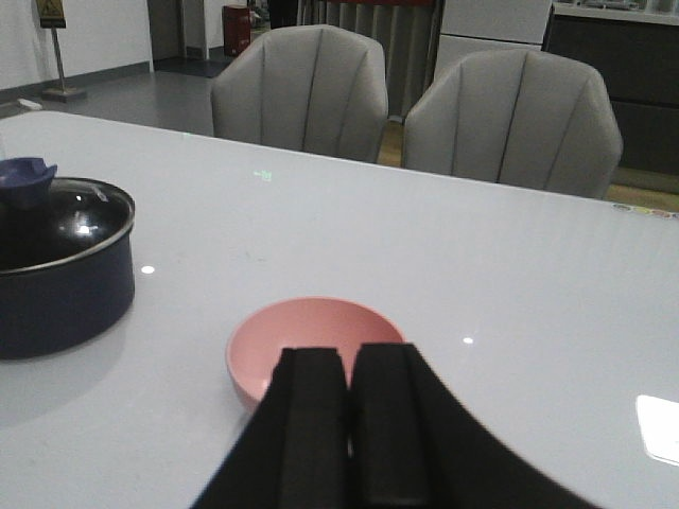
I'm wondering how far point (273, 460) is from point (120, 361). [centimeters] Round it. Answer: Approx. 40 centimeters
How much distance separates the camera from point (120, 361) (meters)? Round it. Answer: Approx. 0.44 meters
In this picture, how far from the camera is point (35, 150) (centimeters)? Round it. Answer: Approx. 88 centimeters
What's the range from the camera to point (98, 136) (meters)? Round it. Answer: Approx. 0.96 meters
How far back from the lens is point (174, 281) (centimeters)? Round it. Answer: Approx. 55 centimeters
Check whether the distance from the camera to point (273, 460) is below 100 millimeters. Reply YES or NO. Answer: YES
